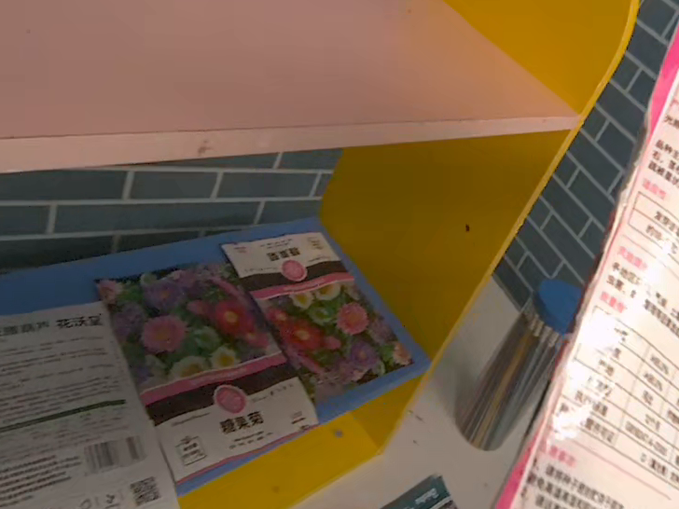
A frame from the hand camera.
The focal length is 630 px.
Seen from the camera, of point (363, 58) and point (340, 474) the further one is point (340, 474).
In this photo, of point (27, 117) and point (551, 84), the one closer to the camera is point (27, 117).
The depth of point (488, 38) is 47 cm.
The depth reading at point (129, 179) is 66 cm.
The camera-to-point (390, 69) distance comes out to 35 cm.
